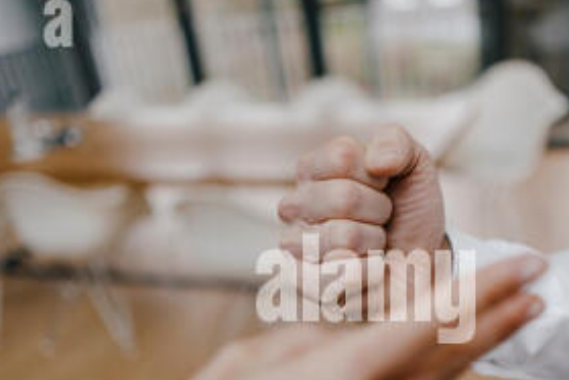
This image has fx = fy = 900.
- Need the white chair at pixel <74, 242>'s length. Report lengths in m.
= 0.80
